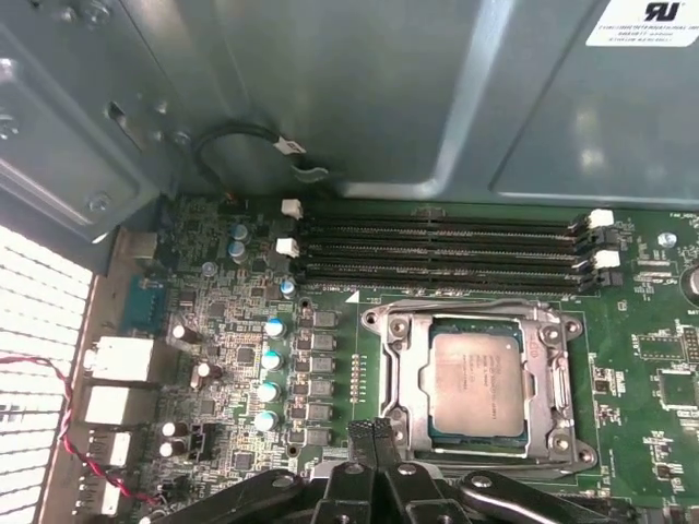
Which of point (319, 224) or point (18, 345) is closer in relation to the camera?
point (18, 345)

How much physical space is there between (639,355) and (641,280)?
37mm

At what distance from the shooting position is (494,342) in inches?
7.61

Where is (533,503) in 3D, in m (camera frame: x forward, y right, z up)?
(0.097, 0.042, -0.054)

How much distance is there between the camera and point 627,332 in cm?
20.1

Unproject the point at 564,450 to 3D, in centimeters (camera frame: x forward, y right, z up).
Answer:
(18.1, 9.1, -7.7)

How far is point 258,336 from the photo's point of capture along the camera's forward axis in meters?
0.206

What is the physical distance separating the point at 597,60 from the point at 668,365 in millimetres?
144

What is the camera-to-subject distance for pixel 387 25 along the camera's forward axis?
128 millimetres

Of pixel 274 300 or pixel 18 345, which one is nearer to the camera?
pixel 18 345

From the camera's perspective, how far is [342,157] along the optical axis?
0.199 m

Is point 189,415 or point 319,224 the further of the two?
point 319,224

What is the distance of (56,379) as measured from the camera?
160mm

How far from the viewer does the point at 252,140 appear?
0.602 feet

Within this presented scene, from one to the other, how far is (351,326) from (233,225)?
0.080 meters

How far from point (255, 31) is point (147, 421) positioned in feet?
0.532

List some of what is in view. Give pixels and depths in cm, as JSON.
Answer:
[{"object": "cpu", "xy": [475, 384], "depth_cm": 18.8}, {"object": "metal-framed socket", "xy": [394, 377], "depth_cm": 19.3}, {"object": "motherboard", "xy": [228, 329], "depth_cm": 20.8}]

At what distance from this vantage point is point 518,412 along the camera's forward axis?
18.4 centimetres
